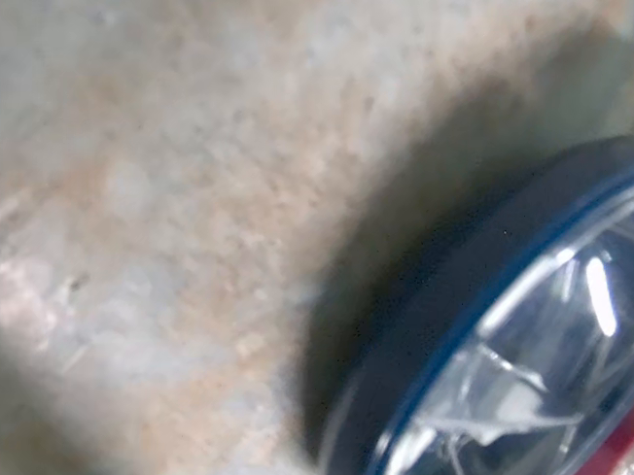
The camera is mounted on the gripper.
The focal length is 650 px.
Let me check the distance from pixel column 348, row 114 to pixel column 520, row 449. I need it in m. About 0.083 meters
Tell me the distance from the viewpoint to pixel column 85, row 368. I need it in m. About 0.069 meters
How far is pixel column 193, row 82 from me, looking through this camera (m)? About 0.061 meters
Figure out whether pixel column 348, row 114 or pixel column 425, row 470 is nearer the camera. Pixel column 348, row 114
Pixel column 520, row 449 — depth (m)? About 0.137 meters
